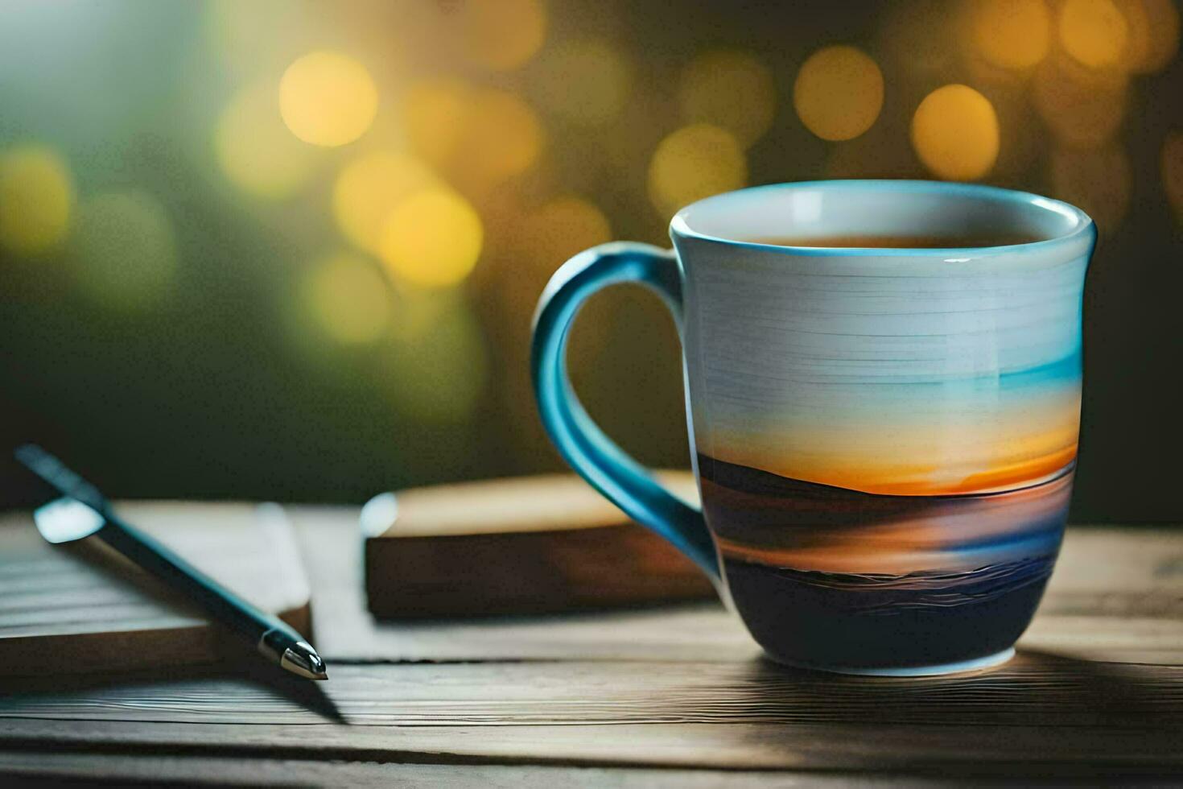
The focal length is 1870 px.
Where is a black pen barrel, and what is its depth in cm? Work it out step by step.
Location: (189, 580)
Edge pixels: (105, 526), (298, 639)
Apparent span = √((298 - 105)² + (639 - 526)²) = 224 px
Real span ≈ 5.1 cm
Depth = focal length × real span / apparent span = 1870 × 5.1 / 224 = 42.6 cm
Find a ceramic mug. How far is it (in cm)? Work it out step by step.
Location: (858, 413)
Edge pixels: (673, 233), (1042, 588)
Apparent span = √((1042 - 673)² + (588 - 233)²) = 512 px
Real span ≈ 10.5 cm
Depth = focal length × real span / apparent span = 1870 × 10.5 / 512 = 38.3 cm
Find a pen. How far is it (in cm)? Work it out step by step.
Location: (161, 562)
Edge pixels: (14, 453), (327, 675)
Apparent span = √((327 - 14)² + (675 - 453)²) = 384 px
Real span ≈ 9.0 cm
Depth = focal length × real span / apparent span = 1870 × 9.0 / 384 = 43.8 cm
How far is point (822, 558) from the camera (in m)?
0.387
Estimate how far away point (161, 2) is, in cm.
54.9
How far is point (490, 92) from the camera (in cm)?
55.0
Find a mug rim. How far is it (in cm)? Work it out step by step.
Location: (900, 186)
Edge pixels: (673, 218), (1092, 221)
Apparent span = √((1092 - 673)² + (221 - 218)²) = 419 px
Real span ≈ 9.3 cm
Depth = focal length × real span / apparent span = 1870 × 9.3 / 419 = 41.5 cm
